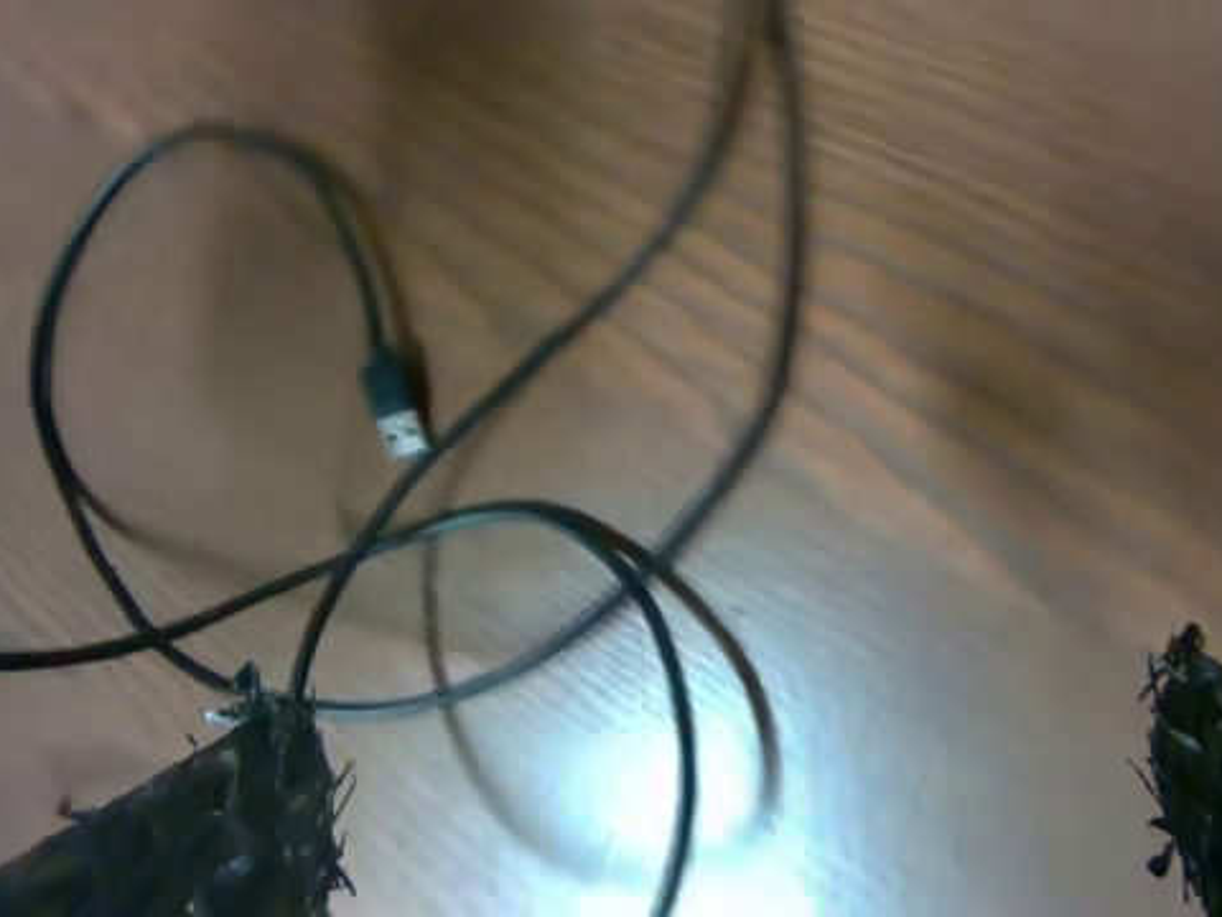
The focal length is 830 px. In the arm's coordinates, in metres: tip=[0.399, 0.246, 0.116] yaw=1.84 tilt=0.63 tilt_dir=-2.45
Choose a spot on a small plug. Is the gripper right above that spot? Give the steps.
Small plug: pixel (393, 403)
Spot straight below the gripper: (855, 654)
Gap right in the picture ≈ -0.138 m
Gap up in the picture ≈ 0.071 m
Picture right, in the arm's axes = (cos(yaw), sin(yaw)) = (cos(1.84), sin(1.84)) = (-0.266, 0.964)
Picture up, in the arm's axes = (-sin(yaw), cos(yaw)) = (-0.964, -0.266)
Move = gap right * picture right + gap up * picture up = -0.138 * (-0.266, 0.964) + 0.071 * (-0.964, -0.266) = (-0.032, -0.152) m
New position = tip + move = (0.399, 0.246) + (-0.032, -0.152) = (0.367, 0.094) m
Length of the move = sqrt((-0.032)^2 + (-0.152)^2) = 0.155 m
Lined up (within 0.02 m)? 0.155 >= 0.02, so no
